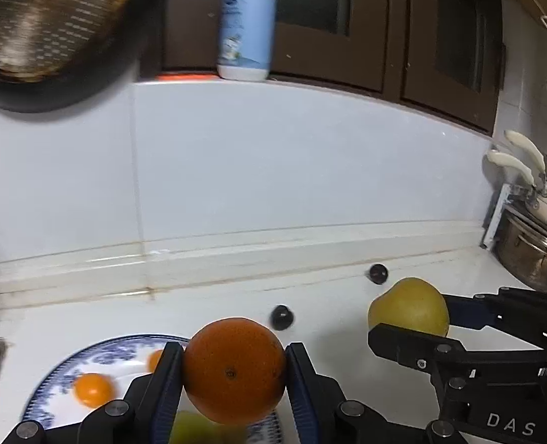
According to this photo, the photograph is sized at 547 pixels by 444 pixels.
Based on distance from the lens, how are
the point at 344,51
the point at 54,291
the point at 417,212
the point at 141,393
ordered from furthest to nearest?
1. the point at 417,212
2. the point at 344,51
3. the point at 54,291
4. the point at 141,393

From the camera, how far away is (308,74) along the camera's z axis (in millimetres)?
407

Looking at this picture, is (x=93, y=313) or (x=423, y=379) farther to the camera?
(x=93, y=313)

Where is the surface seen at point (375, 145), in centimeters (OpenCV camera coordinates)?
(14.5, -11.1, 41.6)

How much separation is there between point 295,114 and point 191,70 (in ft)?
0.46

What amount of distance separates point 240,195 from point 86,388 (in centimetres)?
26.9

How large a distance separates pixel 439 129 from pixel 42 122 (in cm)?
54.9

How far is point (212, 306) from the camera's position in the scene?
35.0 cm

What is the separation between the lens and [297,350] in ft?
0.34

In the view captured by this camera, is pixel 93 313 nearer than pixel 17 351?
No

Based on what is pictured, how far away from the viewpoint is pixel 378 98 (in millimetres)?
463

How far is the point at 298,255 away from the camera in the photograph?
1.397 feet

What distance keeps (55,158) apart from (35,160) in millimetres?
24

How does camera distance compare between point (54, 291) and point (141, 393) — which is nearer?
point (141, 393)

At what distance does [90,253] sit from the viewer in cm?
32.1

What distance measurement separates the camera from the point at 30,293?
0.29 metres

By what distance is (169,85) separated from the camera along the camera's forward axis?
0.938ft

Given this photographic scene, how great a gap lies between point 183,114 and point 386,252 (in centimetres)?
37.7

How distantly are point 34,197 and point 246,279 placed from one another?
28.6cm

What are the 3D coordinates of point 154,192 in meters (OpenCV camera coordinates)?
(-0.131, -0.035, 0.328)

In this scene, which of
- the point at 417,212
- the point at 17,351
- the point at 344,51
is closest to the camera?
the point at 17,351

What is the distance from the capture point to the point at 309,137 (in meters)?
0.37

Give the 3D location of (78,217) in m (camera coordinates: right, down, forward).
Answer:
(-0.217, -0.012, 0.300)
